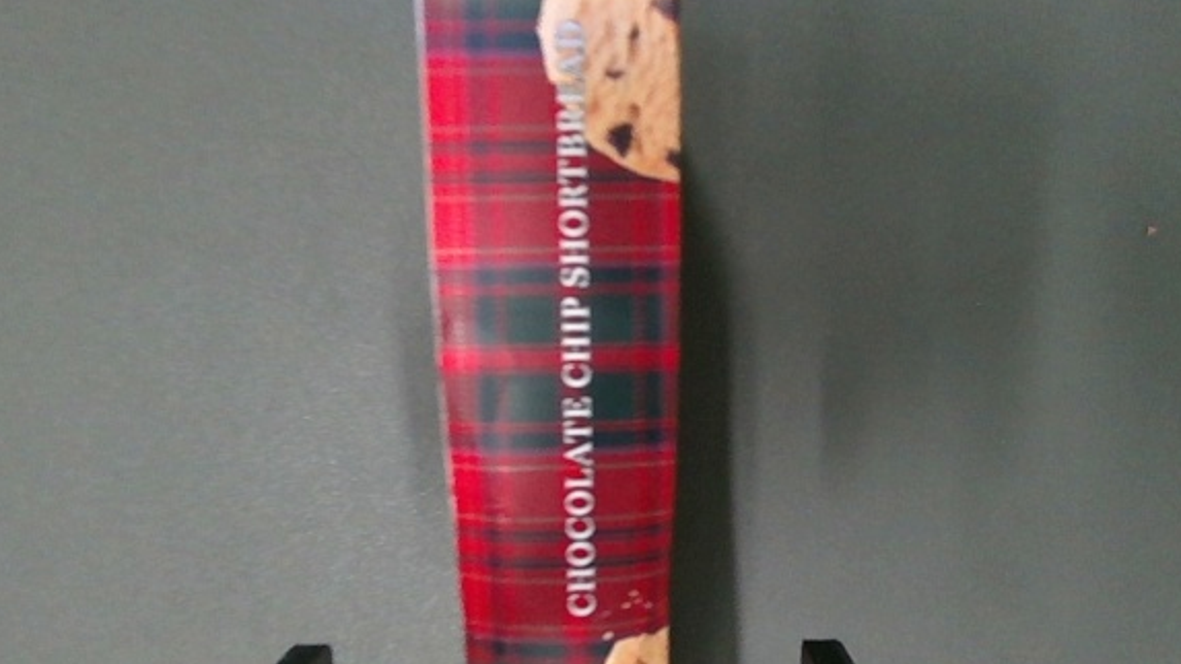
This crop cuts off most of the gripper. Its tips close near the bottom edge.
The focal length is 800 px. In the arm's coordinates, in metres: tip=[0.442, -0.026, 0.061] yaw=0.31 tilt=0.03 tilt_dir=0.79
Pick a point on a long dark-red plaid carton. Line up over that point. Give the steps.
Long dark-red plaid carton: pixel (559, 399)
Going straight down, the gripper lands at: (561, 644)
Gap right in the picture ≈ 0.002 m
Gap up in the picture ≈ 0.056 m
Picture right, in the arm's axes = (cos(yaw), sin(yaw)) = (cos(0.31), sin(0.31)) = (0.952, 0.305)
Picture up, in the arm's axes = (-sin(yaw), cos(yaw)) = (-0.305, 0.952)
Move = gap right * picture right + gap up * picture up = 0.002 * (0.952, 0.305) + 0.056 * (-0.305, 0.952) = (-0.015, 0.054) m
Target = tip + move = (0.442, -0.026) + (-0.015, 0.054) = (0.427, 0.028) m
Distance to move = sqrt((-0.015)^2 + 0.054^2) = 0.056 m
Lined up to begin with (within 0.02 m)? 0.056 >= 0.02, so no
